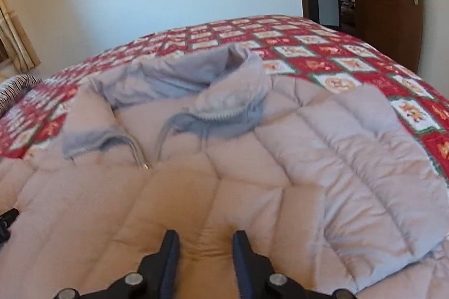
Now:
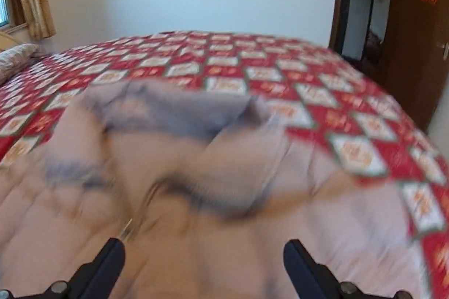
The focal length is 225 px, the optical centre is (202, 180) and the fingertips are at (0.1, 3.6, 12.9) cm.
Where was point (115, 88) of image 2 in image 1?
[116, 72]
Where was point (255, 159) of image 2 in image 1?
[242, 81]
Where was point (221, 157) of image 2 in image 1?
[215, 90]
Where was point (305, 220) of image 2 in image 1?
[299, 120]
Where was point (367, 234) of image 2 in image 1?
[357, 122]
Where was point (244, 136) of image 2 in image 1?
[231, 73]
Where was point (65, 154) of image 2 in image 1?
[80, 129]
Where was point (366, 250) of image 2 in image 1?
[360, 134]
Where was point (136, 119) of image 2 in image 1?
[138, 95]
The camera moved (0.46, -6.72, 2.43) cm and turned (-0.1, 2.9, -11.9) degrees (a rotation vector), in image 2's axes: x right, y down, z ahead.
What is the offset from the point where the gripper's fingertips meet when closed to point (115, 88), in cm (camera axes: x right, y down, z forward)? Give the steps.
Match in image 1: (116, 72)
Lens distortion: too large to triangulate
Estimated depth ~ 26.2 cm
Right of the camera ~ -11.3 cm
Down from the camera ~ -12.1 cm
Offset = (right, down, depth) - fingertips = (-11.3, -12.1, 26.2) - (0.1, 3.6, 12.9) = (-11.4, -15.7, 13.3) cm
Is that point where the fingertips would close? no
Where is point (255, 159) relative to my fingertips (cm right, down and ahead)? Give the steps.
Match in image 1: (242, 81)
Lens distortion: too large to triangulate
Estimated depth ~ 17.8 cm
Right of the camera = (x - centre x) * depth / focal length = (255 - 202) * 17.8 / 225 = 4.2 cm
Down from the camera = (y - centre y) * depth / focal length = (159 - 180) * 17.8 / 225 = -1.7 cm
Offset = (right, down, depth) - fingertips = (4.2, -1.7, 17.8) - (0.1, 3.6, 12.9) = (4.1, -5.3, 4.9) cm
Is that point where the fingertips would close? no
